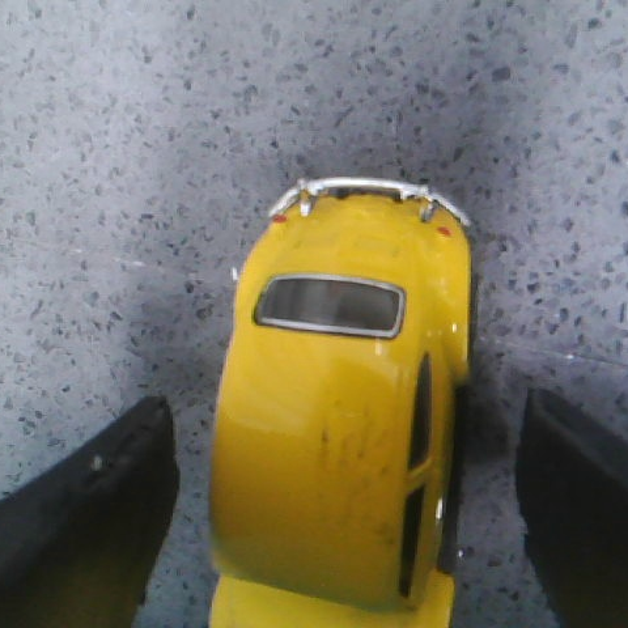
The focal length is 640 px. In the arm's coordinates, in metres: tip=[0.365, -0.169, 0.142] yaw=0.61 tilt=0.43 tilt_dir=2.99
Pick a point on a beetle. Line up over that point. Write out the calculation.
Beetle: pixel (334, 433)
Going straight down, the gripper lands at: (338, 471)
Gap right in the image: about 0.003 m
Gap up in the image: about 0.011 m
Image right, in the arm's axes = (cos(yaw), sin(yaw)) = (cos(0.61), sin(0.61)) = (0.820, 0.573)
Image up, in the arm's axes = (-sin(yaw), cos(yaw)) = (-0.573, 0.820)
Move = gap right * image right + gap up * image up = 0.003 * (0.820, 0.573) + 0.011 * (-0.573, 0.820) = (-0.004, 0.011) m
Target = tip + move = (0.365, -0.169) + (-0.004, 0.011) = (0.361, -0.158) m
Length of the move = sqrt((-0.004)^2 + 0.011^2) = 0.012 m
Already lined up (within 0.02 m)? 0.012 < 0.02, so yes
